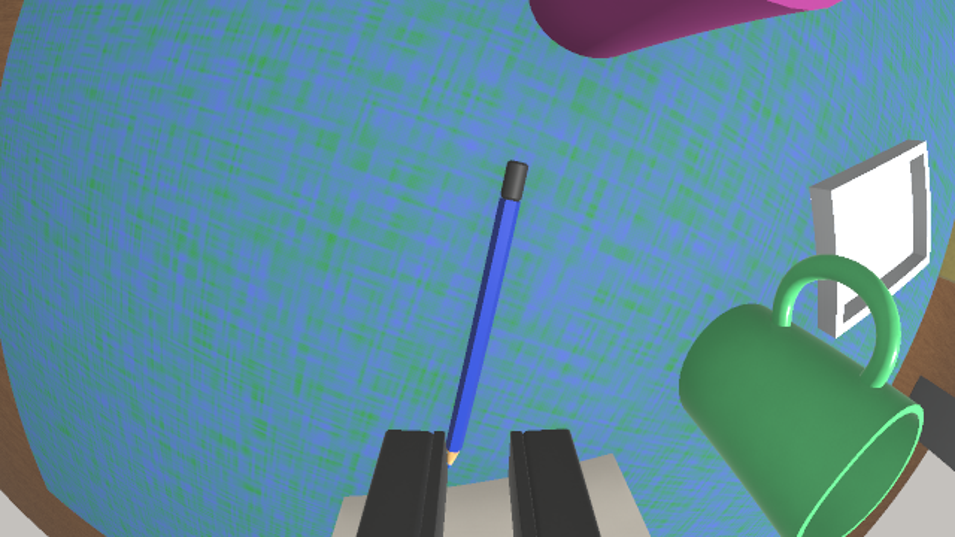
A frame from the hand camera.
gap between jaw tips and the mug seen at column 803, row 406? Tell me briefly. Approximately 11 cm.
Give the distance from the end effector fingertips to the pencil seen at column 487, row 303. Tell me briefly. 8 cm from the fingertips.
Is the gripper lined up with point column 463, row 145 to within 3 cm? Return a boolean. False
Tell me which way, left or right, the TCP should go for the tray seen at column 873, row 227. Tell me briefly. From what I can see, right.
